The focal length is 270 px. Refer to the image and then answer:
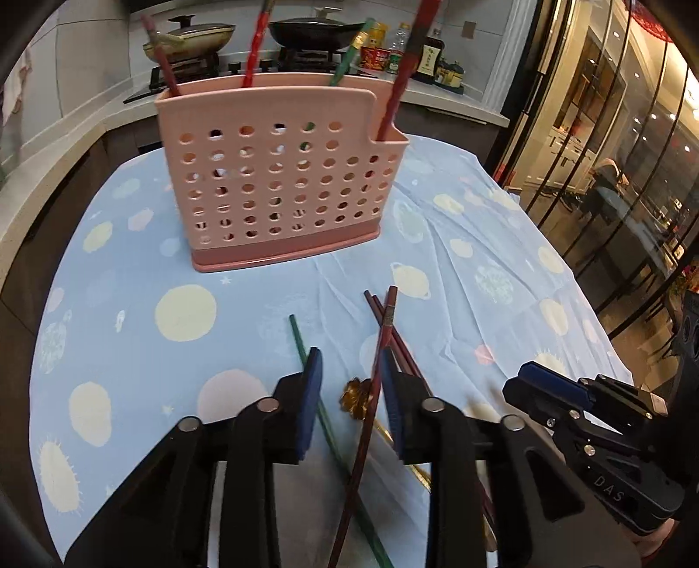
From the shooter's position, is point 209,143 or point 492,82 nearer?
point 209,143

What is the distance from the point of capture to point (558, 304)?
0.258 m

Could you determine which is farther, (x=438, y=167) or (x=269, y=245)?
(x=438, y=167)

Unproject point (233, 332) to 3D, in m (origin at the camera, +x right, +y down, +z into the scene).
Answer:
(-0.084, 0.035, 0.177)

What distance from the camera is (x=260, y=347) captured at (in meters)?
0.175

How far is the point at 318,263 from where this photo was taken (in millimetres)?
232

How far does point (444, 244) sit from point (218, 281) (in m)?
0.228

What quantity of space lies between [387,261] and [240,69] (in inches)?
29.40

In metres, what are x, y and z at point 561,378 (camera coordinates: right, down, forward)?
(0.134, 0.060, 0.124)

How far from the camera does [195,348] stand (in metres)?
0.163

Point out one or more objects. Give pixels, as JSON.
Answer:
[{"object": "dark red chopstick", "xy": [379, 358]}]

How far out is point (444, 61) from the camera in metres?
0.820

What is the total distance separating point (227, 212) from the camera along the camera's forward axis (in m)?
0.173

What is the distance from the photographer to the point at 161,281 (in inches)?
7.44

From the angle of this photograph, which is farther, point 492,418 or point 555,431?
point 492,418

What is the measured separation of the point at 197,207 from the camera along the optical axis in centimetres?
16.1

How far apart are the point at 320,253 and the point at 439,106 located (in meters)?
0.743

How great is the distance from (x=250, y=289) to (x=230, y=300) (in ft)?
0.062
